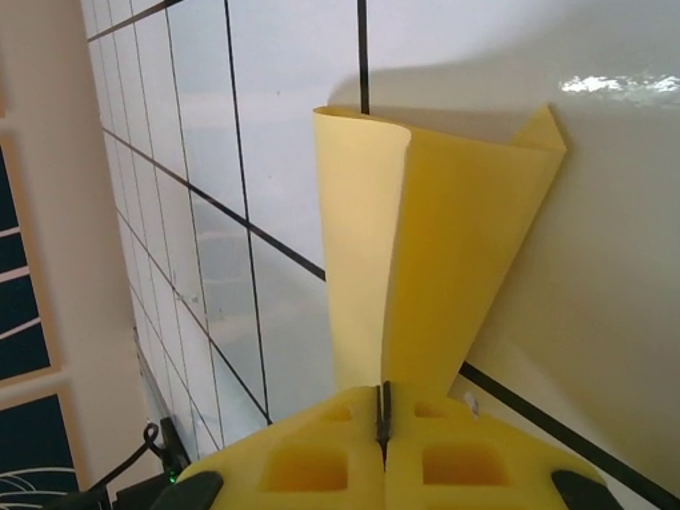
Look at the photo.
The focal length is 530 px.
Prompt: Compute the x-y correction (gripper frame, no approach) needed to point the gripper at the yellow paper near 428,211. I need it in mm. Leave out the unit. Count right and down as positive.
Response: [8, -30]

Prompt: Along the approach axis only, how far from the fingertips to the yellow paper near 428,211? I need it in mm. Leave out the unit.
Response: 20

